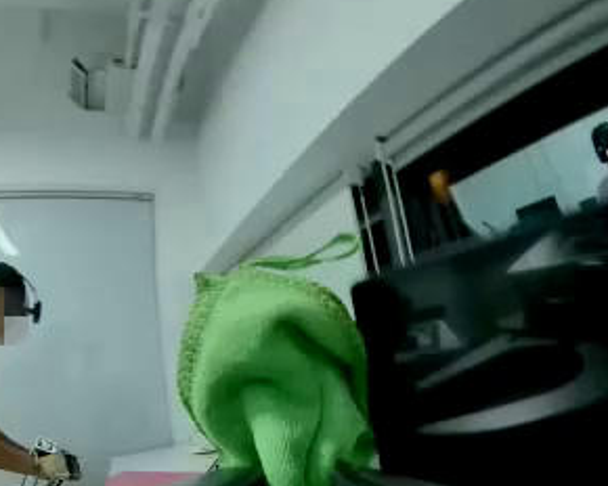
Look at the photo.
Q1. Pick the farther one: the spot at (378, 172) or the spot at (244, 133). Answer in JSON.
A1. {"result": "spot at (244, 133)"}

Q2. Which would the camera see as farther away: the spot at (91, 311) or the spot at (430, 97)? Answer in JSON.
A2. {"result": "spot at (91, 311)"}

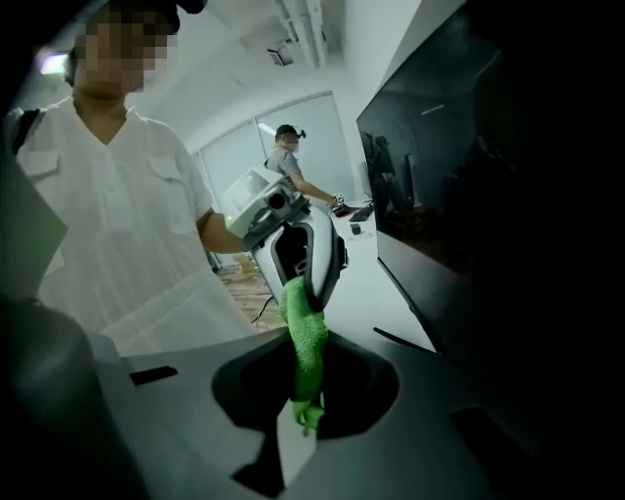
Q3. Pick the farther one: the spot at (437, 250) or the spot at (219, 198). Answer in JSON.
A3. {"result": "spot at (219, 198)"}

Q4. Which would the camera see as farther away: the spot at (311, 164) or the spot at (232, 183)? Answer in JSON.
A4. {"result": "spot at (232, 183)"}

